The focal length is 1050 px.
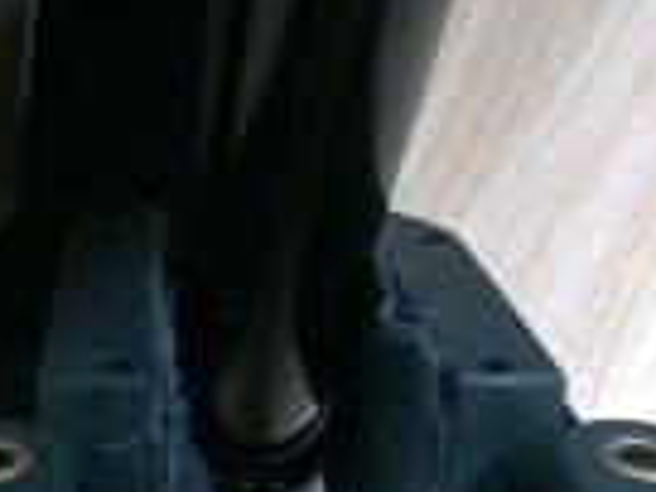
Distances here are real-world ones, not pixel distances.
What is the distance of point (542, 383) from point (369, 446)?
0.019m

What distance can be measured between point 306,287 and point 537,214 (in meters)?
0.074

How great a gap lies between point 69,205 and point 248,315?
42mm

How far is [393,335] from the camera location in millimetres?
87

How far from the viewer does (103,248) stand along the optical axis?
3.66 inches

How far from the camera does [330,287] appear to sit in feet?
0.292

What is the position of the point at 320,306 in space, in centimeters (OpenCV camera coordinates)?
(-0.1, 0.5, 9.0)

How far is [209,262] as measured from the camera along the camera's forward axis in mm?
88

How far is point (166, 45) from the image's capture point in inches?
5.51

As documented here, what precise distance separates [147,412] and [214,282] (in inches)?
0.68

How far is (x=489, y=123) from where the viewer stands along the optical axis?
0.164 meters

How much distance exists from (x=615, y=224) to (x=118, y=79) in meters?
0.073

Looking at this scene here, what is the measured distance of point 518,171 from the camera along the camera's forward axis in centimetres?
15.9

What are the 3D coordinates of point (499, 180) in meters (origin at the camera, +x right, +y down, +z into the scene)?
(0.024, -0.009, 0.157)

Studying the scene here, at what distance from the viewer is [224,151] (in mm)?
81

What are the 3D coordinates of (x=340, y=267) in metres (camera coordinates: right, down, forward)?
(0.001, 0.002, 0.088)

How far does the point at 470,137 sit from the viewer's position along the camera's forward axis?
6.35 inches
